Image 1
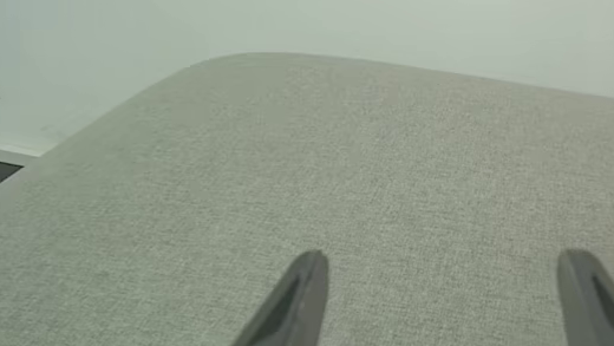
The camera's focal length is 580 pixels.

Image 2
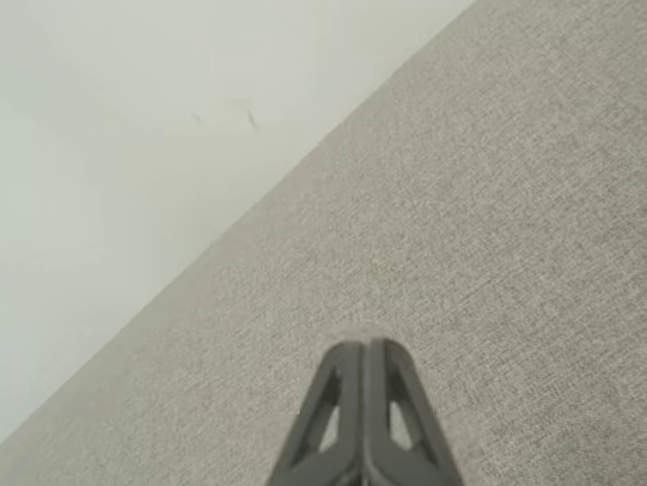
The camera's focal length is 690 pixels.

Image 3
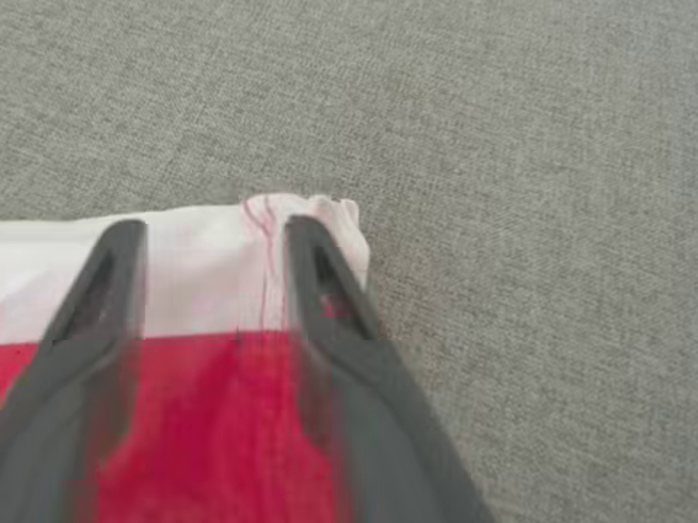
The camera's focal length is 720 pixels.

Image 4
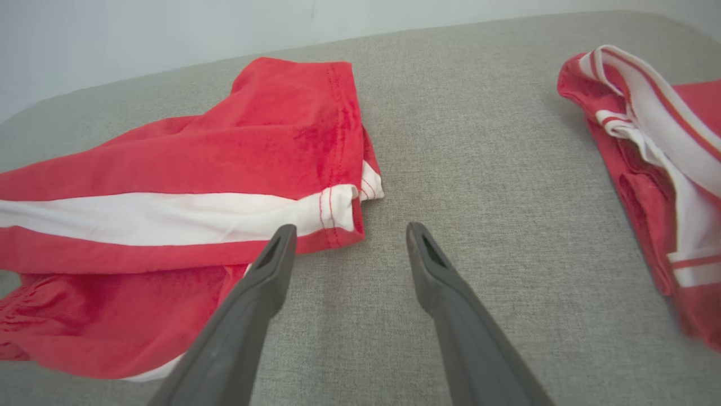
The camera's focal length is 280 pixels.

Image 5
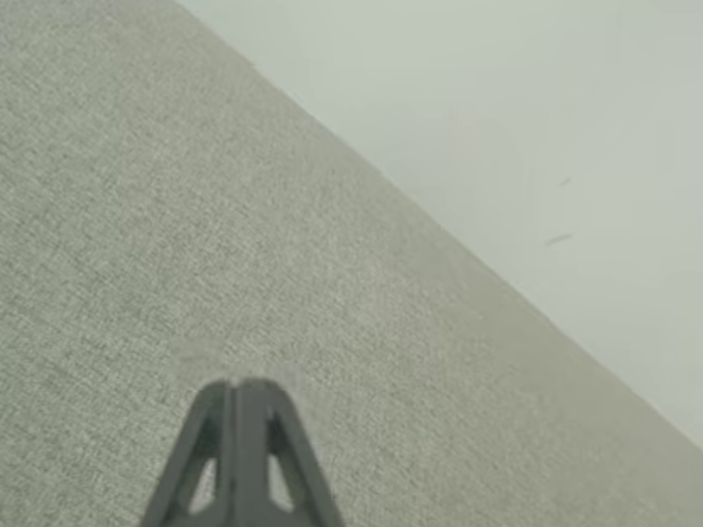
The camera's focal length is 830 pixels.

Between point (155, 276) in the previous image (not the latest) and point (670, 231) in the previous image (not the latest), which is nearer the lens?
Point (670, 231) in the previous image (not the latest).
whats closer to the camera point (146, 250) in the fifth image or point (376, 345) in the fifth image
Point (146, 250) in the fifth image.
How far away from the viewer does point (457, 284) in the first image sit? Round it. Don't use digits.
Ten inches.
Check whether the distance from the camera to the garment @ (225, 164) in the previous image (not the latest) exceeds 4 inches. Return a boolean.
True
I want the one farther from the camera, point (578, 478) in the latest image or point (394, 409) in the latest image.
Point (578, 478) in the latest image.
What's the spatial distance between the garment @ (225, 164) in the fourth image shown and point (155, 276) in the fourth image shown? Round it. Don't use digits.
Three inches.
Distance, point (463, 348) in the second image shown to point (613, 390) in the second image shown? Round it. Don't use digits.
Two inches.
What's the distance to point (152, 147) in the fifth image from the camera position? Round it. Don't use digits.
Twelve inches.
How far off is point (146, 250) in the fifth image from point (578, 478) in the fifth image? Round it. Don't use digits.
Nine inches.
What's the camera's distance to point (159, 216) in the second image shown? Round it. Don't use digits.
Twenty-seven inches.
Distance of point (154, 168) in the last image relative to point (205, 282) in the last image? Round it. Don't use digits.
Two inches.
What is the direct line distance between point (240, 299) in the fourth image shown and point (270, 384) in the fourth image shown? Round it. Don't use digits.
Four inches.
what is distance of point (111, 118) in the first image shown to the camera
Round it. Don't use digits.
Eighteen inches.
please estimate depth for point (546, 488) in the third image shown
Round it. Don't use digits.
Six inches.
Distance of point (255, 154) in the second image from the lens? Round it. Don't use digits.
Twenty-six inches.
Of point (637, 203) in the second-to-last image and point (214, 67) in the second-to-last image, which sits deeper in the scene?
Point (214, 67) in the second-to-last image.
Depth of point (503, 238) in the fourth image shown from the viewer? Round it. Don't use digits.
Six inches.
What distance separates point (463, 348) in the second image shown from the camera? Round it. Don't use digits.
Nine inches.
